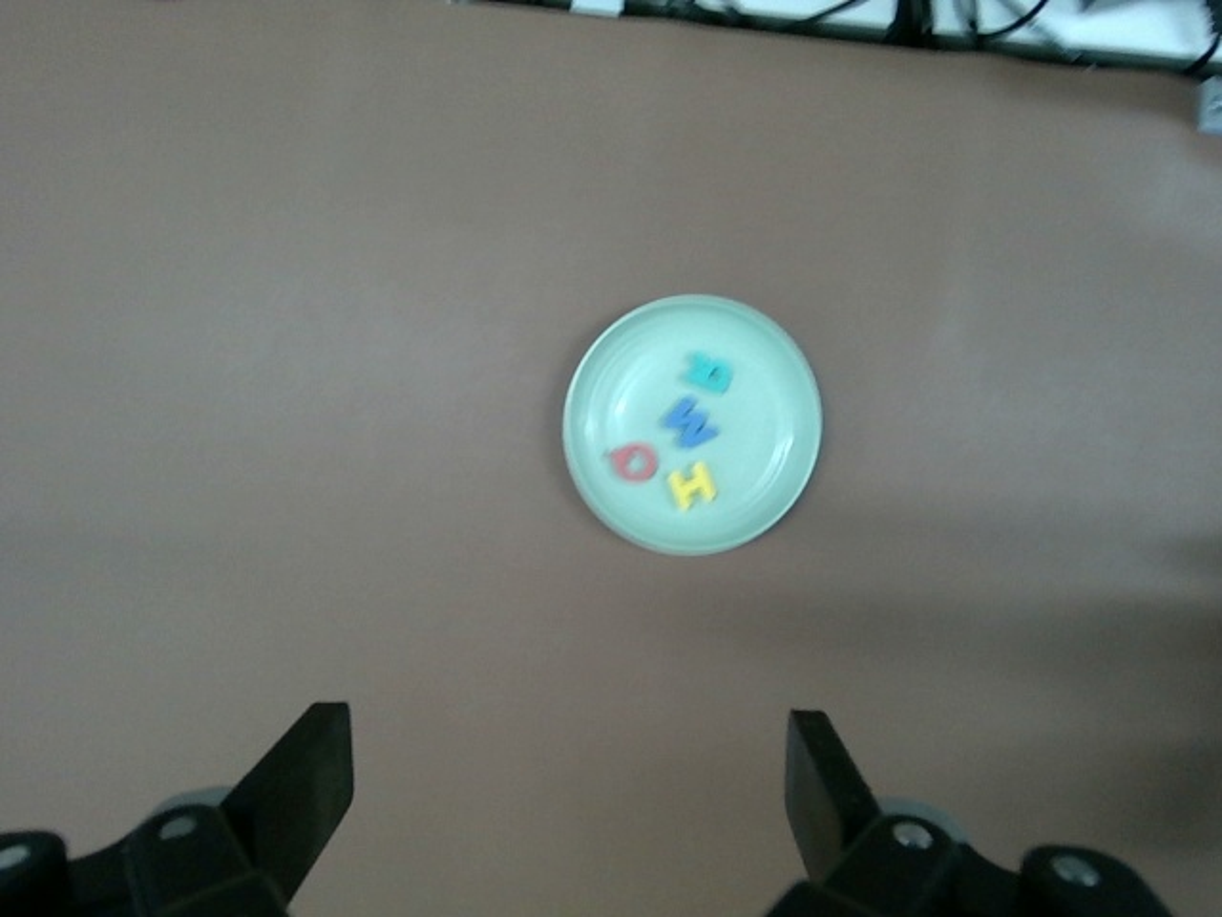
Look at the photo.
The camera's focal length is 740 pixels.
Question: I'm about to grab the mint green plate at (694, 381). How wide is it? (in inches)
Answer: ~8 inches.

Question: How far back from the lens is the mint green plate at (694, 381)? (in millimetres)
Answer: ~595 millimetres.

